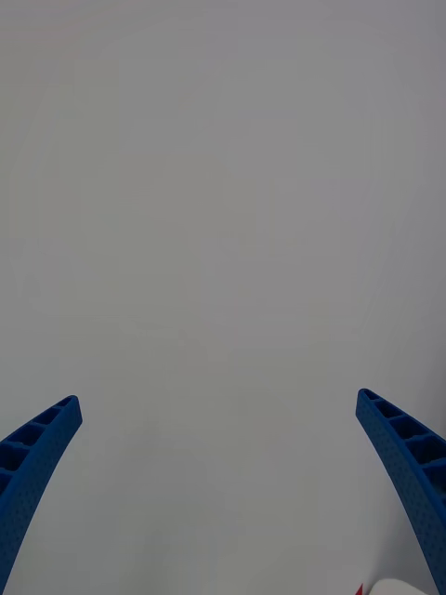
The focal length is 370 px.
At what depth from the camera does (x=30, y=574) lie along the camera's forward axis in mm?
251

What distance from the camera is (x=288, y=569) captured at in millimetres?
370

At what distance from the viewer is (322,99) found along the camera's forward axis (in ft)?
1.101

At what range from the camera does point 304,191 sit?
1.101 feet

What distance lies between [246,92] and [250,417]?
278 millimetres

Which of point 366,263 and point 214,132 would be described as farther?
point 366,263

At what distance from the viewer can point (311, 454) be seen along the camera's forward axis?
1.234 feet

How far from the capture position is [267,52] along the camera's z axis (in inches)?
11.98

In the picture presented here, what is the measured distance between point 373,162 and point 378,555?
0.514 metres

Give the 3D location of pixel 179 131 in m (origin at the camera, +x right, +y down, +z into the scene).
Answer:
(-0.032, -0.127, 0.275)

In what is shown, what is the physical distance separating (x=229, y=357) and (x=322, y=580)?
0.306m

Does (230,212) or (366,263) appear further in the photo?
(366,263)

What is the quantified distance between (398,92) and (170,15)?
0.262 metres

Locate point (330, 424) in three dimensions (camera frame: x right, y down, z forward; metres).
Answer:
(0.117, 0.135, 0.393)

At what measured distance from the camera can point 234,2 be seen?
0.287 m

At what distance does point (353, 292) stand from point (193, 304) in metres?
0.198

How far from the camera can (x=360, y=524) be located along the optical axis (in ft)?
1.492

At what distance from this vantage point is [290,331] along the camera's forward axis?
1.124 feet

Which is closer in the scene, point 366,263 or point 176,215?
point 176,215

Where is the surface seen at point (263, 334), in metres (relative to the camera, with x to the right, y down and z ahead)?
(0.037, 0.031, 0.326)

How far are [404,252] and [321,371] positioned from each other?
19.5cm
